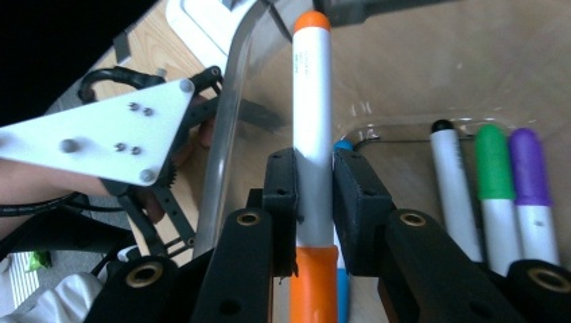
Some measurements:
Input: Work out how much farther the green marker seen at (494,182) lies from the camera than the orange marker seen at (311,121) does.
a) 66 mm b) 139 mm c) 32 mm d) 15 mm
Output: a) 66 mm
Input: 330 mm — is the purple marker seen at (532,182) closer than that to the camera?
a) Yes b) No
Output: a) Yes
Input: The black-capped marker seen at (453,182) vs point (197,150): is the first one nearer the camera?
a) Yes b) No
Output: a) Yes
